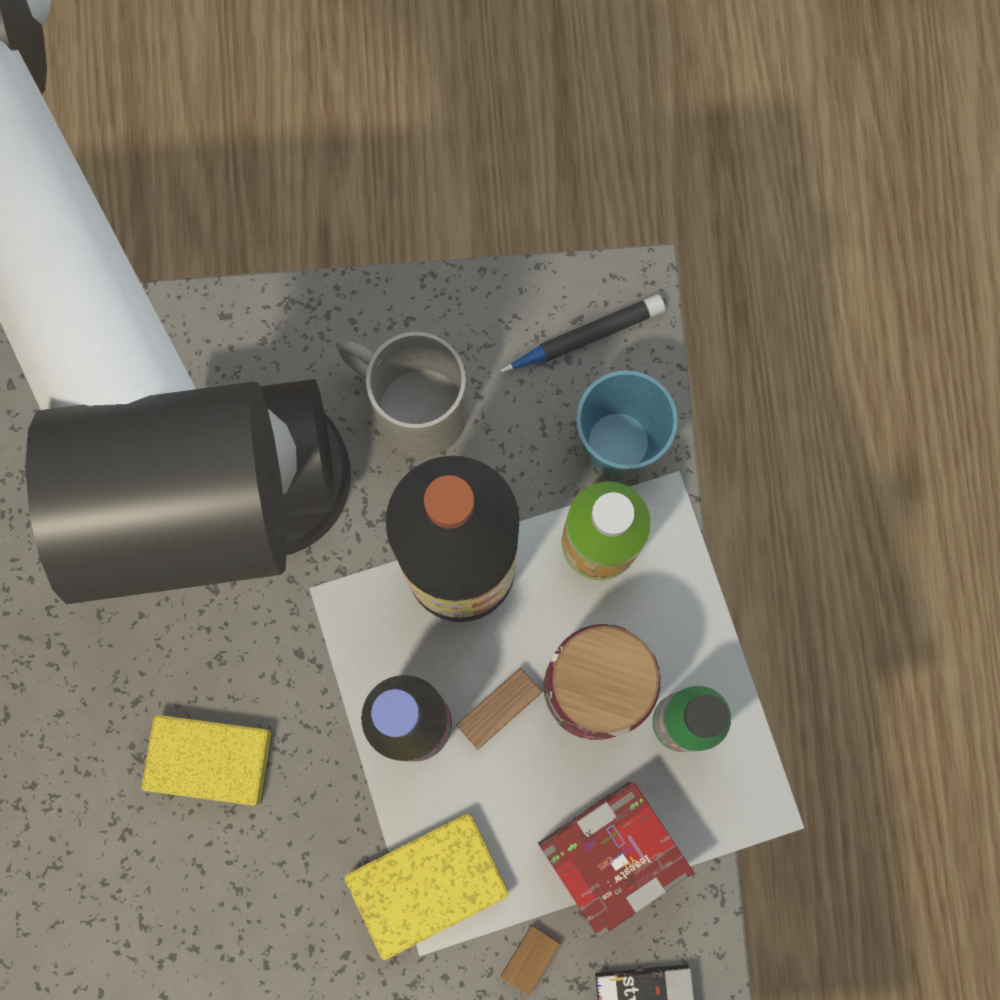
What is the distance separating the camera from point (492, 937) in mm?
1150

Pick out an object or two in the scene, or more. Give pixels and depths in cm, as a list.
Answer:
- bottle (605, 530): 106.2 cm
- box (615, 858): 109.4 cm

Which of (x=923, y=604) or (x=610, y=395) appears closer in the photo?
(x=610, y=395)

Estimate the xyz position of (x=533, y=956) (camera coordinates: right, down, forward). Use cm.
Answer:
(2.6, 35.0, 113.3)

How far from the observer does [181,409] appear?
28.97 inches

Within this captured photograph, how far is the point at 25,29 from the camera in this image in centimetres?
93.8

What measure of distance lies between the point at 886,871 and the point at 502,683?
0.802m

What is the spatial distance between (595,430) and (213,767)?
40.7 cm

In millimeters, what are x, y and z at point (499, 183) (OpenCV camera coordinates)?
(-1, -408, 1908)

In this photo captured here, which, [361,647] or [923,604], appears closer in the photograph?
[361,647]

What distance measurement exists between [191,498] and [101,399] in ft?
0.262

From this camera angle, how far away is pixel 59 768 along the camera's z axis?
1.172 meters

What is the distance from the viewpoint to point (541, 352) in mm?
1219

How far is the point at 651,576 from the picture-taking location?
3.931 feet

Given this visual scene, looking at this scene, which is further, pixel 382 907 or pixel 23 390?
pixel 23 390

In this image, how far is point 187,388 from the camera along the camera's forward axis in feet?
2.554

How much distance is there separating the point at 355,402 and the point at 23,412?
0.275 meters

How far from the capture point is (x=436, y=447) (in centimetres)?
119.4
